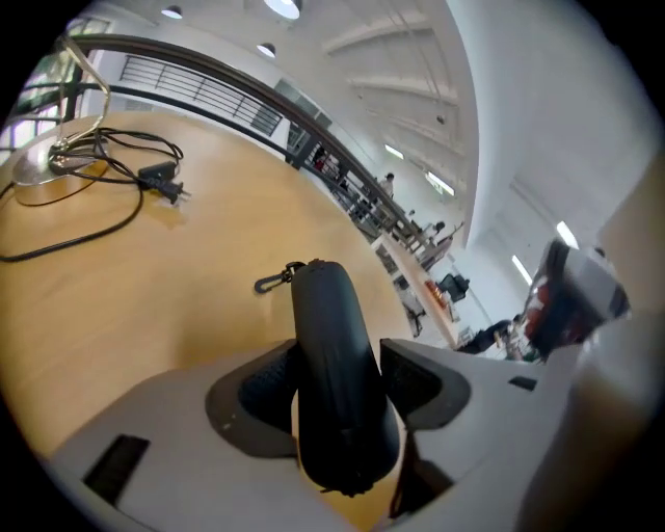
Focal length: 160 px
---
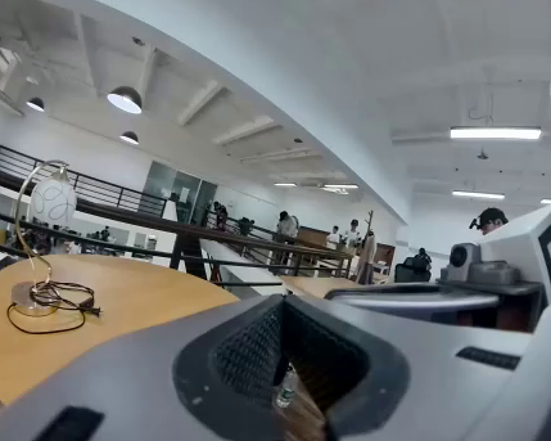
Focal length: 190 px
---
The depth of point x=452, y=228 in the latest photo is 4128 mm.
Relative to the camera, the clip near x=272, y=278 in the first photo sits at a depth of 197 mm.
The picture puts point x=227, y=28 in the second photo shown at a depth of 1140 mm.
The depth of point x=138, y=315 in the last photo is 541 mm.
